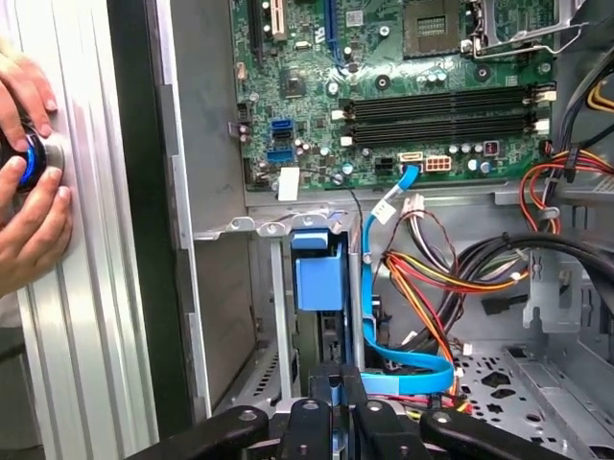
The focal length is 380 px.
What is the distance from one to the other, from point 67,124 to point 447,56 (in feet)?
1.159

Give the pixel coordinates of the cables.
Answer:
(432,278)

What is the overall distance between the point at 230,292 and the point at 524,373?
22.8 cm

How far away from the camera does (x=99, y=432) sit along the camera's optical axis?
0.411 m

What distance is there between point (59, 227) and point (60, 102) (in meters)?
0.123

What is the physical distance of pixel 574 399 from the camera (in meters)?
0.258

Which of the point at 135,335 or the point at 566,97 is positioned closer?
the point at 566,97

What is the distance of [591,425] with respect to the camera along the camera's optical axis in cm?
22.7

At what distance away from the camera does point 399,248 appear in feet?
1.067

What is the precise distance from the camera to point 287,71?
1.019 feet

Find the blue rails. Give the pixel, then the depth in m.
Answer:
[318,273], 0.184 m

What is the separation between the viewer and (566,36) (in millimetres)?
260

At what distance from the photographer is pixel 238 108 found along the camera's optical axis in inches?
12.25

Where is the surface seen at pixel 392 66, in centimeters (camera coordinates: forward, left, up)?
(29.8, -6.8, 13.3)

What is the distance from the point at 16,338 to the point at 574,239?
1.593m

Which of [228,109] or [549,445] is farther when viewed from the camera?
[228,109]

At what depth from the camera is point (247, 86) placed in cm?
31.7

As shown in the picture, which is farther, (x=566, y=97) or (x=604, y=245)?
(x=566, y=97)

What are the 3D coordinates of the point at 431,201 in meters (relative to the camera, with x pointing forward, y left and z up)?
(0.316, -0.104, 0.028)
